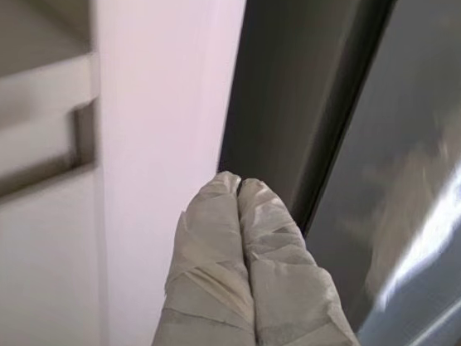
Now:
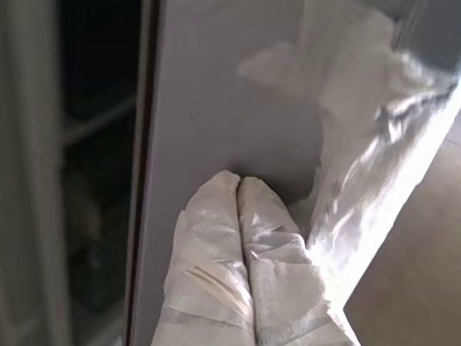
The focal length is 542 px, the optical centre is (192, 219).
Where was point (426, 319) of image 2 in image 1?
out of view
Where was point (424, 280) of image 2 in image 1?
out of view
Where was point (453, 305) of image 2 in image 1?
out of view
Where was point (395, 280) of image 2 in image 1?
out of view
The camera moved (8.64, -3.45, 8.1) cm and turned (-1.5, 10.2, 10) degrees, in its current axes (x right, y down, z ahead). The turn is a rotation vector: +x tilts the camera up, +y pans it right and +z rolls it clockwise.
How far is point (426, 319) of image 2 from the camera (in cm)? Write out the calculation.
Same point in image 1: out of view, so can't triangulate
Depth by eye ≈ 145.6 cm
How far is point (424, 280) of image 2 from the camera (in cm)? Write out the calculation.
Same point in image 1: out of view, so can't triangulate
Depth by eye ≈ 154.6 cm
